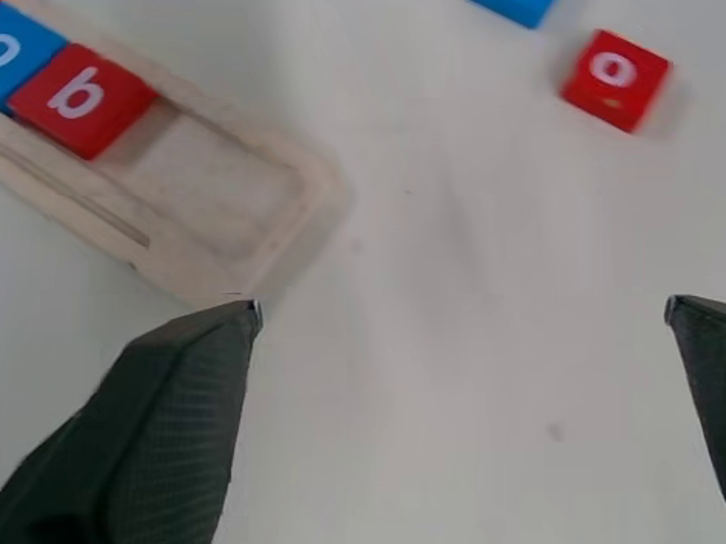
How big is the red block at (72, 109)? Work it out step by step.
Physical size ≈ 3.5 cm
Opposite edges: (47, 135), (118, 64)
Size in pixels = sqrt((118 - 47)^2 + (135 - 64)^2) = 100 px
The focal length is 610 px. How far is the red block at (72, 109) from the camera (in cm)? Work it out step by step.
Depth = focal length * physical size / size in pixels = 610 * 3.5 / 100 = 21.4 cm
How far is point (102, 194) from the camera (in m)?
0.20
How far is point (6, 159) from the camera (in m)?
0.21
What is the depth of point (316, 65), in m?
0.23
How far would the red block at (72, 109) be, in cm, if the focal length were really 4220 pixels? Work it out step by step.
Depth = focal length * physical size / size in pixels = 4220 * 3.5 / 100 = 147.7 cm
